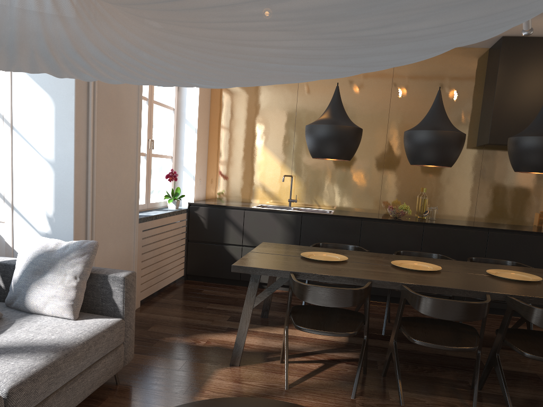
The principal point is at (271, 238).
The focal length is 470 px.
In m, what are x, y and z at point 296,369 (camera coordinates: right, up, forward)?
(0.16, -0.87, 3.13)

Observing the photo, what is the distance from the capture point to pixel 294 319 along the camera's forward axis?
2.92m

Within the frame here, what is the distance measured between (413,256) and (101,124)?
9.27 ft

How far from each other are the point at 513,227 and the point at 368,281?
2814 millimetres

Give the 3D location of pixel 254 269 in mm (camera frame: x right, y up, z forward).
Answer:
(-111, -198, 3020)

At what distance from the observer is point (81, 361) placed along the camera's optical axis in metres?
2.26

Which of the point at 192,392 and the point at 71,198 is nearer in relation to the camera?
the point at 192,392

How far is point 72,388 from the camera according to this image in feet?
7.26

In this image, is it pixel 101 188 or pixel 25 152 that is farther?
pixel 101 188

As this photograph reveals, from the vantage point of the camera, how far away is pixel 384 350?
3.60 metres

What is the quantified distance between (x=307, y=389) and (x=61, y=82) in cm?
248

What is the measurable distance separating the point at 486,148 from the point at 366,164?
52.1 inches

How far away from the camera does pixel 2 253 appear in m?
3.23

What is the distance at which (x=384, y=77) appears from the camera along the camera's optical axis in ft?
17.5

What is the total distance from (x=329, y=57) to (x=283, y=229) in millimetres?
4440

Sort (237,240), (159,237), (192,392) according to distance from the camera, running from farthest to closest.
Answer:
(237,240) > (159,237) > (192,392)

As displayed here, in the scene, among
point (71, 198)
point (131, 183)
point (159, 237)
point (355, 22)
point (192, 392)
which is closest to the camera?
point (355, 22)

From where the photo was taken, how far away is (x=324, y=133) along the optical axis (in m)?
3.21

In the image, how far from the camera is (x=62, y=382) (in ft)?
6.97

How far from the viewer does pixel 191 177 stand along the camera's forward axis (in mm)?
5386

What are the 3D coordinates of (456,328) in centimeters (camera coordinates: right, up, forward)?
(116, -56, 293)

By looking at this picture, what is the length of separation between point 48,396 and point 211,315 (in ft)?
6.97
